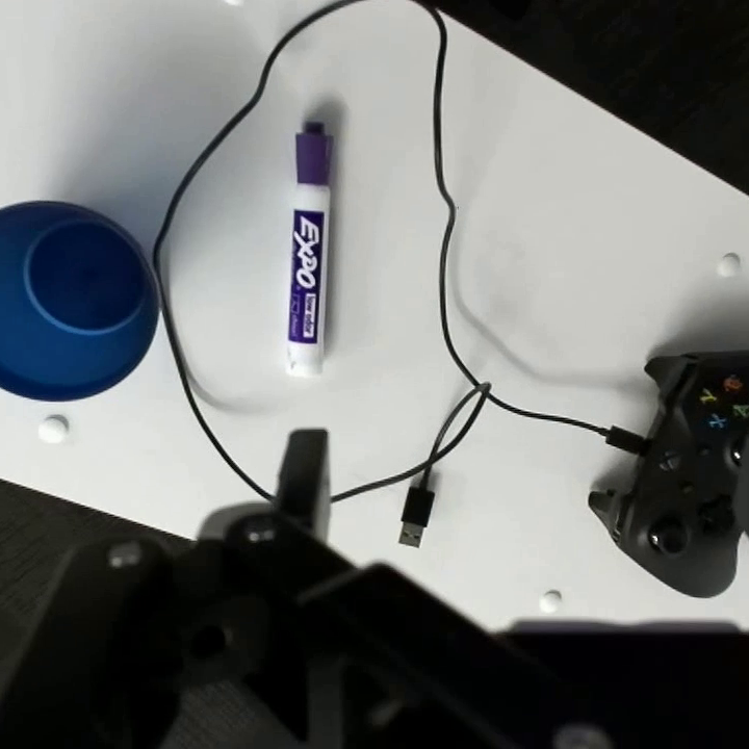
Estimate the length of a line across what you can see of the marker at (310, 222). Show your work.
Real size ≈ 12.5 cm
Opposite edges: (303, 377), (315, 120)
Size in pixels = √((315 - 303)² + (377 - 120)²) = 257 px
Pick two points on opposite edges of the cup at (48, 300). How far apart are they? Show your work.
Real size ≈ 7.6 cm
Opposite edges: (24, 203), (73, 400)
Size in pixels = √((73 - 24)² + (400 - 203)²) = 203 px
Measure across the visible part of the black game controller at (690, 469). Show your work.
Real size ≈ 13.6 cm
Opposite edges: (644, 568), (747, 350)
Size in pixels = √((747 - 644)² + (568 - 350)²) = 241 px
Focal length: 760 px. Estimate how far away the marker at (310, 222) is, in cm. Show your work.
Depth = focal length × real size / size in pixels = 760 × 12.5 / 257 = 37.0 cm
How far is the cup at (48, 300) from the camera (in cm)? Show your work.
Depth = focal length × real size / size in pixels = 760 × 7.6 / 203 = 28.5 cm
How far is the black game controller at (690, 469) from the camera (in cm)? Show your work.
Depth = focal length × real size / size in pixels = 760 × 13.6 / 241 = 42.9 cm
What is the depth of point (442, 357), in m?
0.41
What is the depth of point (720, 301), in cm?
43.7
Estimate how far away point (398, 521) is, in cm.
43.2
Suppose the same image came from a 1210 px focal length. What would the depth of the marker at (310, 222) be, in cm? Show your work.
Depth = focal length × real size / size in pixels = 1210 × 12.5 / 257 = 58.9 cm
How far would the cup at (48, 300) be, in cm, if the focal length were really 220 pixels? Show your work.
Depth = focal length × real size / size in pixels = 220 × 7.6 / 203 = 8.2 cm
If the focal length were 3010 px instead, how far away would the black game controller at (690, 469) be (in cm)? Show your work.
Depth = focal length × real size / size in pixels = 3010 × 13.6 / 241 = 169.9 cm
